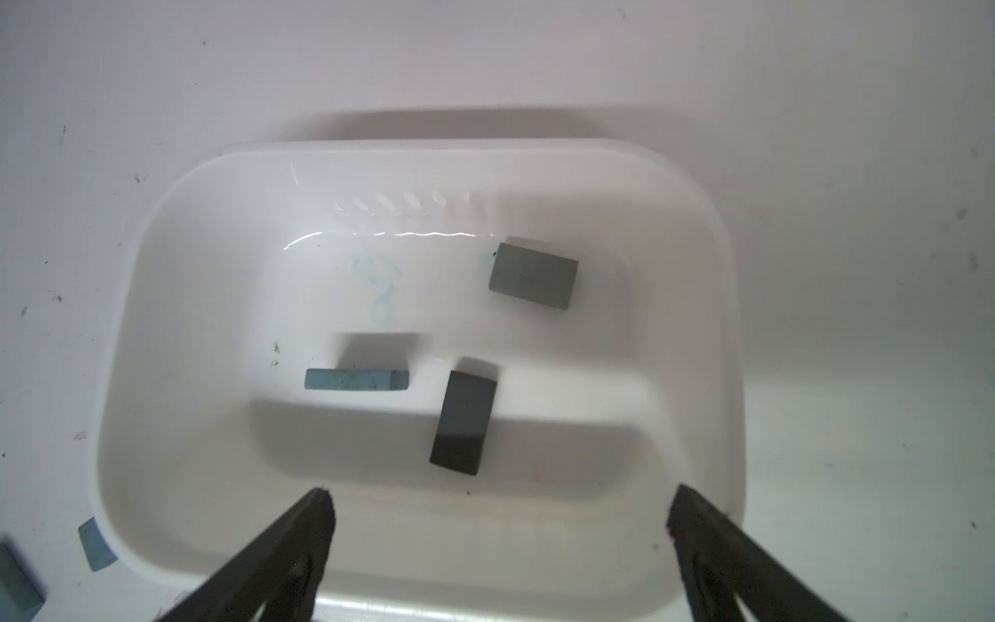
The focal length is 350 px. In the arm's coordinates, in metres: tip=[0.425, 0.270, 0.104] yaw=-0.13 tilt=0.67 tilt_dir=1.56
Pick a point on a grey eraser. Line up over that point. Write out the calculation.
Grey eraser: at (534, 275)
Where the gripper would land: (515, 448)
Offset right in the image ~ 0.011 m
Offset up in the image ~ 0.085 m
Image right, in the arm's axes = (cos(yaw), sin(yaw)) = (cos(-0.13), sin(-0.13)) = (0.992, -0.130)
Image up, in the arm's axes = (-sin(yaw), cos(yaw)) = (0.130, 0.992)
Move = offset right * image right + offset up * image up = 0.011 * (0.992, -0.130) + 0.085 * (0.130, 0.992) = (0.022, 0.083) m
Goal = tip + move = (0.425, 0.270) + (0.022, 0.083) = (0.447, 0.353) m
Distance to move = sqrt(0.022**2 + 0.083**2) = 0.086 m
Lined up before the move (within 0.02 m)? 0.086 >= 0.02, so no
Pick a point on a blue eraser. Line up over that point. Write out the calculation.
Blue eraser: at (354, 379)
Where the gripper would land: (515, 448)
Offset right in the image ~ -0.077 m
Offset up in the image ~ 0.033 m
Image right, in the arm's axes = (cos(yaw), sin(yaw)) = (cos(-0.13), sin(-0.13)) = (0.992, -0.130)
Image up, in the arm's axes = (-sin(yaw), cos(yaw)) = (0.130, 0.992)
Move = offset right * image right + offset up * image up = -0.077 * (0.992, -0.130) + 0.033 * (0.130, 0.992) = (-0.072, 0.043) m
Goal = tip + move = (0.425, 0.270) + (-0.072, 0.043) = (0.353, 0.313) m
Distance to move = sqrt((-0.072)**2 + 0.043**2) = 0.084 m
Lined up before the move (within 0.02 m)? 0.084 >= 0.02, so no
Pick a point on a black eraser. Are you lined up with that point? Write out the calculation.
Black eraser: at (463, 422)
Where the gripper would land: (515, 448)
Offset right in the image ~ -0.026 m
Offset up in the image ~ 0.014 m
Image right, in the arm's axes = (cos(yaw), sin(yaw)) = (cos(-0.13), sin(-0.13)) = (0.992, -0.130)
Image up, in the arm's axes = (-sin(yaw), cos(yaw)) = (0.130, 0.992)
Move = offset right * image right + offset up * image up = -0.026 * (0.992, -0.130) + 0.014 * (0.130, 0.992) = (-0.024, 0.017) m
Goal = tip + move = (0.425, 0.270) + (-0.024, 0.017) = (0.401, 0.287) m
Distance to move = sqrt((-0.024)**2 + 0.017**2) = 0.029 m
Lined up (within 0.02 m)? 0.029 >= 0.02, so no
